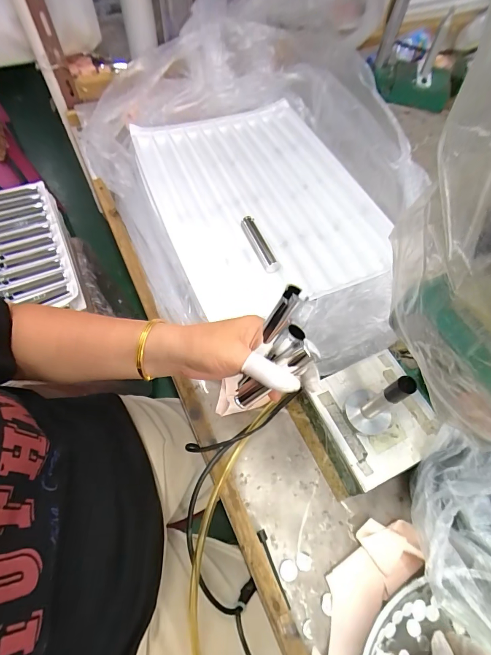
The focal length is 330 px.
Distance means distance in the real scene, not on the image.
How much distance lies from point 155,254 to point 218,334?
0.254m

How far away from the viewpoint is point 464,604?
0.297 meters

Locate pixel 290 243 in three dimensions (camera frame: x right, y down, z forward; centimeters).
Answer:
(6.6, -12.3, 48.2)

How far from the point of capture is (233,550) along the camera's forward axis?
45.6cm

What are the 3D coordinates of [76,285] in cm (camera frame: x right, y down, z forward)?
(-28.7, -7.1, 55.6)

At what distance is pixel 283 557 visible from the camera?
339mm

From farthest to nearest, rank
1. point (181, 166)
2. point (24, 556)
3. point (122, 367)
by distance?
point (181, 166) > point (122, 367) > point (24, 556)

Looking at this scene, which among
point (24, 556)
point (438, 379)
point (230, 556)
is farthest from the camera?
point (230, 556)

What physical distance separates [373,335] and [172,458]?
1.061 feet

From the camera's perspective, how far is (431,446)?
34.6 cm

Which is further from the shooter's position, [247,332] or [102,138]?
[102,138]

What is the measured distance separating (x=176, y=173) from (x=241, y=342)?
14.52 inches

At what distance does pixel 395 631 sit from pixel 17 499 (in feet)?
1.171

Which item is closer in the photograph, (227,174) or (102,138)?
(227,174)

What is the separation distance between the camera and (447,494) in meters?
0.310

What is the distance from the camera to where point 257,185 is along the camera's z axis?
0.535m

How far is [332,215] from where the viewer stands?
0.502 m

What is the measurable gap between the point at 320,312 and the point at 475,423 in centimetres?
23.9

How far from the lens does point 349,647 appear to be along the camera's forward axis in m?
0.300

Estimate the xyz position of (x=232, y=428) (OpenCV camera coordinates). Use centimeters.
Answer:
(-1.6, 12.6, 40.5)

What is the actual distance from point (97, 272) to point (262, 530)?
26.17 inches

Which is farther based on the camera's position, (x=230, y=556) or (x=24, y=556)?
(x=230, y=556)

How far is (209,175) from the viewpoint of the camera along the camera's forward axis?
1.759 feet
